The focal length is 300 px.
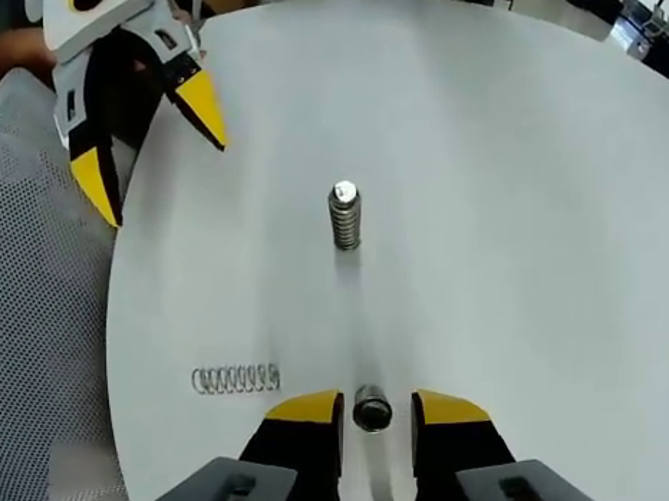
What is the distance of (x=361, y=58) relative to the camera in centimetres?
26.2

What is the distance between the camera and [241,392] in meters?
0.158

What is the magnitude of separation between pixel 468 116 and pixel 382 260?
0.154 m

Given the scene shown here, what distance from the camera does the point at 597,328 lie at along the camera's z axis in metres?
0.151

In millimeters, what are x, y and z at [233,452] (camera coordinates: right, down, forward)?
(-64, 119, 144)

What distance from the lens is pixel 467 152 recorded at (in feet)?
0.688

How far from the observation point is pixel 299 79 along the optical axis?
0.253 meters

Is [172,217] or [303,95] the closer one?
[172,217]

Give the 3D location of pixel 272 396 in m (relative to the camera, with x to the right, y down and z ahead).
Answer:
(-0.037, 0.083, 0.157)

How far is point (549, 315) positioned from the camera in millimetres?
160

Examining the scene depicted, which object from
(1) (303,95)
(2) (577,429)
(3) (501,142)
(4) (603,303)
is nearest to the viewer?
(2) (577,429)

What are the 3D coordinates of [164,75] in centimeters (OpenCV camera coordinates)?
(-10.4, -10.4, 13.8)

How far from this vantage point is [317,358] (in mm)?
163

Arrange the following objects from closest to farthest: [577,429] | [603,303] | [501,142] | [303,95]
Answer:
[577,429]
[603,303]
[501,142]
[303,95]

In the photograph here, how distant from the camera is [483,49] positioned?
0.270 m

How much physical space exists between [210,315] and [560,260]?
0.241 metres

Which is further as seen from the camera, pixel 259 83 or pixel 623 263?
pixel 259 83

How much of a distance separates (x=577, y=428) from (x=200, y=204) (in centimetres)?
31.2

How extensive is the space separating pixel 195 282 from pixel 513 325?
0.672ft

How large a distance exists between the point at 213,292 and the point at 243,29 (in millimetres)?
346

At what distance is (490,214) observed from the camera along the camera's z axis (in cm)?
18.9

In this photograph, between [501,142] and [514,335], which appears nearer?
[514,335]

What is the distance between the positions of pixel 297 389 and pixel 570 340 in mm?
179
